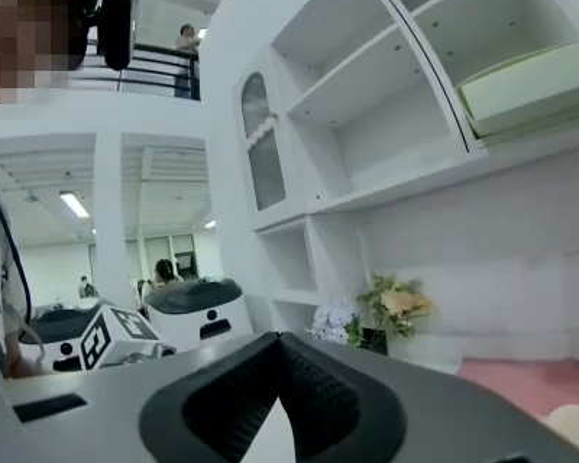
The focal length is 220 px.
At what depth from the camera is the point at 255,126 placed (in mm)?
754

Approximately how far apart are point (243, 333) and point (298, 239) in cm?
62.0

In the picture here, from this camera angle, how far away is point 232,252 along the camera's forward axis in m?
1.636

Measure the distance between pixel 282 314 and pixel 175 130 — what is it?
6.233 ft

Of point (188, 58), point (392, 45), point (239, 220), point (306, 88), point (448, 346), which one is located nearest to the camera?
point (392, 45)

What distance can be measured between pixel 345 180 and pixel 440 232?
354 millimetres

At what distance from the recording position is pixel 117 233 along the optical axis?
1419 millimetres

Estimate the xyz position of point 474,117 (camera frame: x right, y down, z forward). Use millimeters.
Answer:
(248, -151, 224)

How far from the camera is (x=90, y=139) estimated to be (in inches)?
55.09

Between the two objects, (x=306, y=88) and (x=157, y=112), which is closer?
(x=306, y=88)

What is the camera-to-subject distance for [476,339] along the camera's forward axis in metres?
0.465

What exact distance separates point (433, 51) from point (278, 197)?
550mm

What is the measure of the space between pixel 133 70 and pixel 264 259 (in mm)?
2556

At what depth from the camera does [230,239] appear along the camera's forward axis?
64.74 inches

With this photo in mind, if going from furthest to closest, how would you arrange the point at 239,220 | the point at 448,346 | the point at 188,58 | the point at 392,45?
the point at 188,58
the point at 239,220
the point at 448,346
the point at 392,45

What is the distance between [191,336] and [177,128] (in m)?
1.805

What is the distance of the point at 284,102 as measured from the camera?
63.7 centimetres

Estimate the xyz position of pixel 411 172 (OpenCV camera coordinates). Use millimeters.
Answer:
(232, -111, 380)

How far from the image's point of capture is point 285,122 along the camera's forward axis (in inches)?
24.40

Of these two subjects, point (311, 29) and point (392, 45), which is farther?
point (311, 29)

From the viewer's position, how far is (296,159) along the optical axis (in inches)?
24.15

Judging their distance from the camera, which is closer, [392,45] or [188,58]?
[392,45]

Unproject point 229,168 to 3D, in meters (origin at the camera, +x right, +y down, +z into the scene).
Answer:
(-0.446, -0.469, 1.562)
